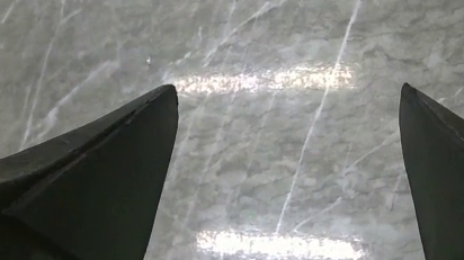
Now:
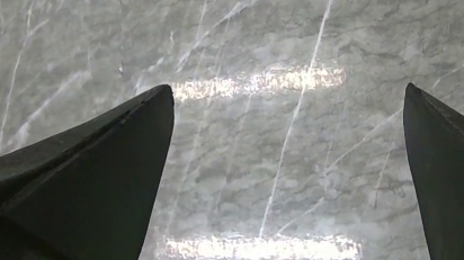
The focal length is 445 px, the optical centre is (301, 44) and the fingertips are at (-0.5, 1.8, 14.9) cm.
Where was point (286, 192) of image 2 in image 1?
[304, 190]
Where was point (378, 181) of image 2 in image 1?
[396, 184]
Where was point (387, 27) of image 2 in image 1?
[413, 34]
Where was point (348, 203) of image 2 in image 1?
[365, 204]
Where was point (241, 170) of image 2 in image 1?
[261, 166]
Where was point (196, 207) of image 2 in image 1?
[216, 199]
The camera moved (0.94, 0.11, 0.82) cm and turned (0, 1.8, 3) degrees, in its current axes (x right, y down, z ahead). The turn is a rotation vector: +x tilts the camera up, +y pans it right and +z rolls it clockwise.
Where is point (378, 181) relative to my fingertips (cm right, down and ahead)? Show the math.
Match in image 1: (396, 184)
Lens distortion: small
With the camera's turn undone = (396, 184) rotated by (0, -1.8, -3) degrees = (389, 178)
Shift in x = 389 − 378 = 11 px
Pixels from centre = 389 − 301 = 88 px
Depth = (focal length × move right − pixels from centre × move ahead) / shift = (445 × 0.94 − 88 × 0.82) / 11 = (418.3 − 72.16) / 11 = 346.14 / 11 = 31.5 cm
Right of the camera = (x − centre x) × depth / focal length = (378 − 301) × 31.5 / 445 = 5.5 cm
Down from the camera = (y − centre y) × depth / focal length = (181 − 44) × 31.5 / 445 = 9.7 cm
From the fingertips = (right, down, depth) − fingertips = (5.5, 9.7, 31.5) − (-0.5, 1.8, 14.9) = (6.0, 7.9, 16.6) cm
Would the fingertips close on that exact spot? no
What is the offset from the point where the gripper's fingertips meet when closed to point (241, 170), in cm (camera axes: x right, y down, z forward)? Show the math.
Match in image 1: (261, 166)
Lens distortion: small, but the parallax is too slight for a reliable depth
Estimated depth ≈ 34.6 cm
Right of the camera = (x − centre x) × depth / focal length = (241 − 301) × 34.6 / 445 = -4.7 cm
Down from the camera = (y − centre y) × depth / focal length = (170 − 44) × 34.6 / 445 = 9.8 cm
From the fingertips = (right, down, depth) − fingertips = (-4.7, 9.8, 34.6) − (-0.5, 1.8, 14.9) = (-4.2, 8.0, 19.7) cm
Would the fingertips close on that exact spot? no
